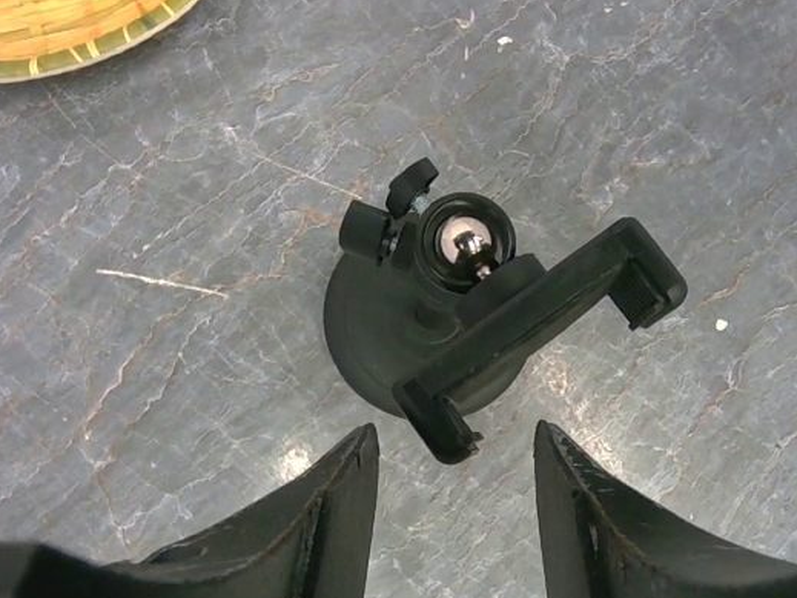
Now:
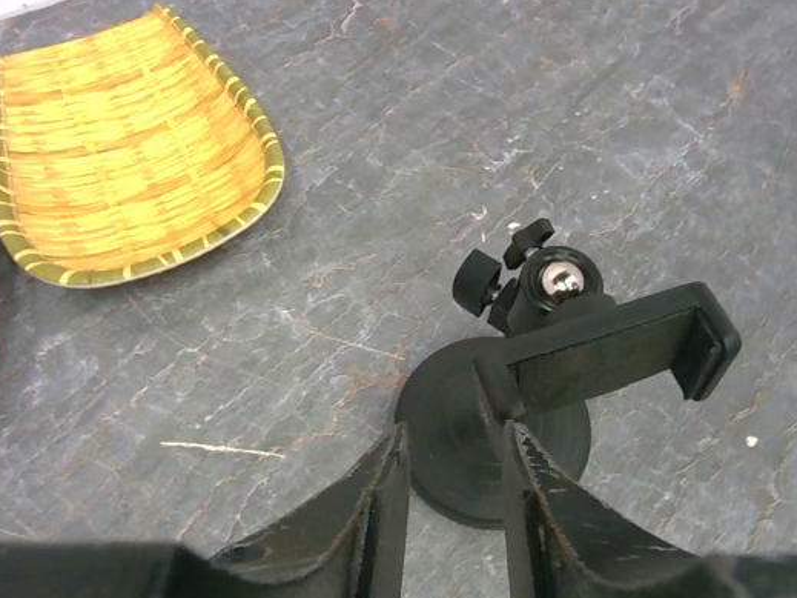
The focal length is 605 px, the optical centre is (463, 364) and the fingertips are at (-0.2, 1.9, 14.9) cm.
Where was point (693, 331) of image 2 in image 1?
[632, 274]
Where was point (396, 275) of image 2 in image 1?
[360, 94]
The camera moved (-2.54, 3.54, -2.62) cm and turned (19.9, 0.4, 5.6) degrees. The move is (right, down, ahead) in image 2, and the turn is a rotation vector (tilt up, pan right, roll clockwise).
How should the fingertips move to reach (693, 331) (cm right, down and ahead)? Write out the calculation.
In image 1: (632, 274)
Lens distortion: small
Corrected for the turn = (632, 274) rotated by (-19.9, -0.4, -5.6) degrees = (629, 470)
Disparity in y = 470 - 331 = 139 px
Pixels from centre = 470 - 364 = 106 px
Depth = (focal length × move down - pixels from centre × move ahead) / disparity = (605 × 3.54 - 106 × (-2.62)) / 139 = (2141.7 - (-277.72)) / 139 = 2419.42 / 139 = 17.4 cm
Right of the camera = (x - centre x) × depth / focal length = (693 - 463) × 17.4 / 605 = 6.6 cm
Down from the camera = (y - centre y) × depth / focal length = (331 - 364) × 17.4 / 605 = -0.9 cm
From the fingertips = (right, down, depth) - fingertips = (6.6, -0.9, 17.4) - (-0.2, 1.9, 14.9) = (6.8, -2.8, 2.5) cm
Would closing now pinch that exact spot? no
